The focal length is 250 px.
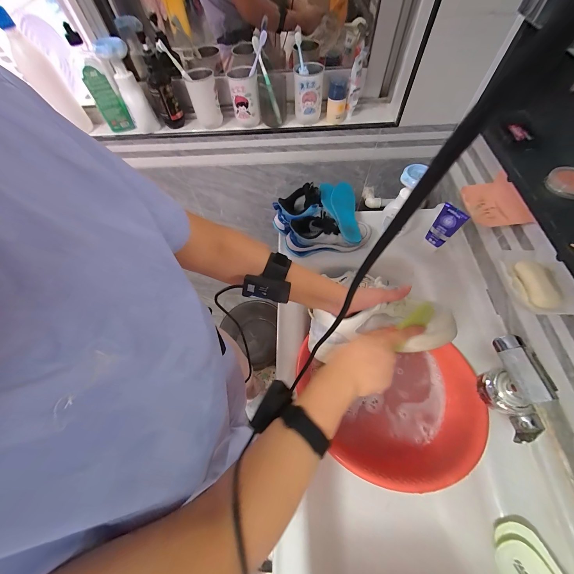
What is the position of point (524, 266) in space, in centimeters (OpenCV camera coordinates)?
(43.7, -3.7, 45.2)

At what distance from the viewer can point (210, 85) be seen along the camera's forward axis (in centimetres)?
63.4

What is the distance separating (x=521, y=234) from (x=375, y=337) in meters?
0.417

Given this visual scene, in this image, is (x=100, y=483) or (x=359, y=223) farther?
(x=359, y=223)

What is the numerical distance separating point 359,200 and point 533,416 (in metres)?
0.757

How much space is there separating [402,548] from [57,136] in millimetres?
776

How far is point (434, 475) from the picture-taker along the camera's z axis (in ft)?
1.295

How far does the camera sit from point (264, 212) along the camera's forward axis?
3.106 feet

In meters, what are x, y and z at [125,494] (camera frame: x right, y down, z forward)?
(-0.113, 0.146, 0.173)

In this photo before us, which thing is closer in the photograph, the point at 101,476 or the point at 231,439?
the point at 101,476

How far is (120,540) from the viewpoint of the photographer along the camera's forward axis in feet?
0.589

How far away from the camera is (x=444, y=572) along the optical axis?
16.66 inches

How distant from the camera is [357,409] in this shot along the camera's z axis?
544mm

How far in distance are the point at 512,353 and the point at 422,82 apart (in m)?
1.060

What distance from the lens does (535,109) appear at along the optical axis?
0.471 m

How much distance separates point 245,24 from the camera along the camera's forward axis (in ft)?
3.553

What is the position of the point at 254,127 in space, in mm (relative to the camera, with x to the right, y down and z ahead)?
(-95, -457, 707)

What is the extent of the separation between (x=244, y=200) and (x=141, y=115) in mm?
372

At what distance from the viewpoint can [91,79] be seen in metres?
0.617

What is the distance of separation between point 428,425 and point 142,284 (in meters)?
0.605

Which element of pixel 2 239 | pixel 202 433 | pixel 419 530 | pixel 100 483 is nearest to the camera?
pixel 2 239

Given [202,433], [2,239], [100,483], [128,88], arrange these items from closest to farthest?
[2,239]
[100,483]
[202,433]
[128,88]

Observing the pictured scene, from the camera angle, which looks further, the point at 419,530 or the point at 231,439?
the point at 419,530
